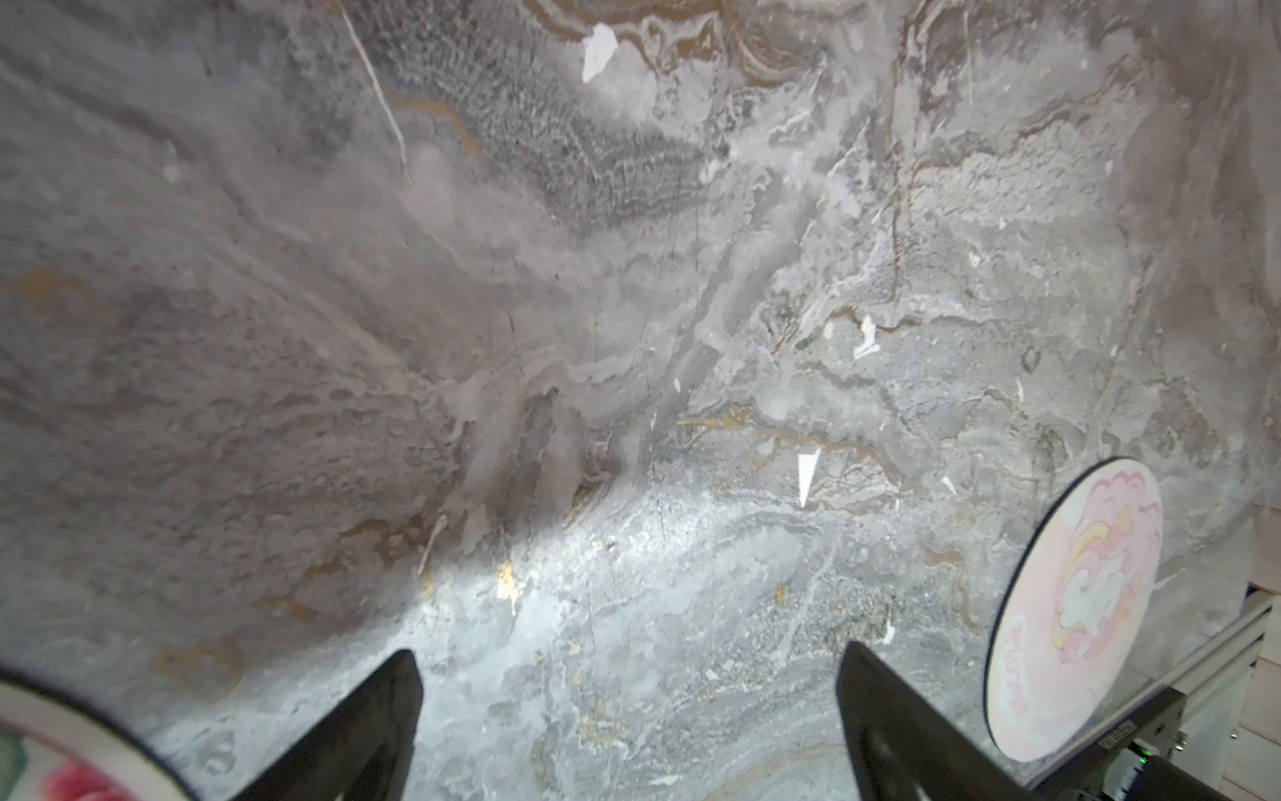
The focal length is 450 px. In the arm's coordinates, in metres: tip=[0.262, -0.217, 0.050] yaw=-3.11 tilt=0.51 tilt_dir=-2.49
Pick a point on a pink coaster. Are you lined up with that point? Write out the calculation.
Pink coaster: pixel (1074, 607)
Where the gripper would land: (580, 575)
Error right in the image ≈ 0.291 m
Error up in the image ≈ -0.087 m
Image right, in the arm's axes = (cos(yaw), sin(yaw)) = (cos(-3.11), sin(-3.11)) = (-1.000, -0.032)
Image up, in the arm's axes = (-sin(yaw), cos(yaw)) = (0.032, -1.000)
Move = error right × image right + error up × image up = 0.291 × (-1.000, -0.032) + (-0.087) × (0.032, -1.000) = (-0.294, 0.078) m
Target = tip + move = (0.262, -0.217) + (-0.294, 0.078) = (-0.032, -0.139) m
Distance to move = √((-0.294)² + 0.078²) = 0.304 m
Lined up (within 0.02 m)? 0.304 ≥ 0.02, so no
